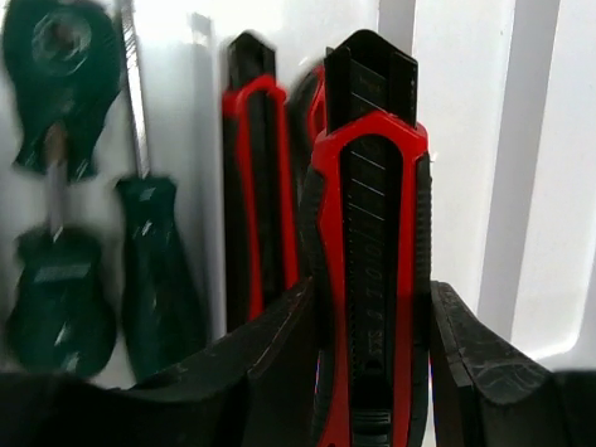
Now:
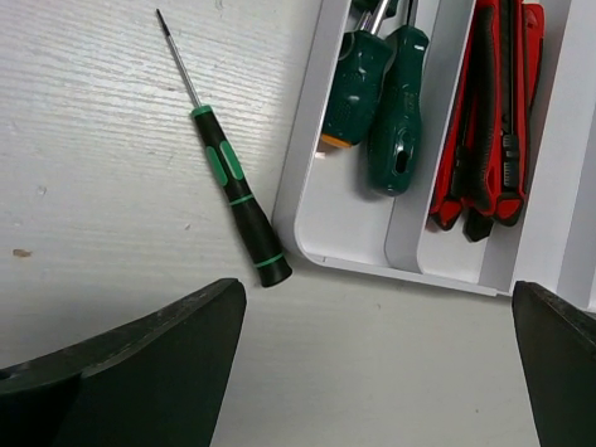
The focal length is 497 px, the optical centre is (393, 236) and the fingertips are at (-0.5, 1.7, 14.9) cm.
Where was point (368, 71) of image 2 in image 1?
[63, 302]
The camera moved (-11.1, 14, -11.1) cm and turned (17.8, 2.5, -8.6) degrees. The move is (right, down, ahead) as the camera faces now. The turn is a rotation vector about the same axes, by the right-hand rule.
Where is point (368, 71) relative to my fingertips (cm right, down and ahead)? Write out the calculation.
In image 1: (63, 302)
Lens distortion: small
With the camera's turn undone = (63, 302) rotated by (-17.8, -2.5, 8.6) degrees = (-17, 415)
Disparity in x = -17 − 368 = -385 px
Pixels from centre = -17 − 393 = -410 px
Depth = (focal length × move right − pixels from centre × move ahead) ÷ disparity = (497 × (-11.1) − (-410) × (-11.1)) ÷ (-385) = (-5516.7 − 4551) ÷ (-385) = -10067.7 ÷ (-385) = 26.1 cm
Right of the camera = (x − centre x) × depth ÷ focal length = (368 − 393) × 26.1 ÷ 497 = -1.3 cm
Down from the camera = (y − centre y) × depth ÷ focal length = (71 − 236) × 26.1 ÷ 497 = -8.7 cm
Offset = (right, down, depth) − fingertips = (-1.3, -8.7, 26.1) − (-0.5, 1.7, 14.9) = (-0.8, -10.4, 11.2) cm
Is that point where the fingertips would close? no
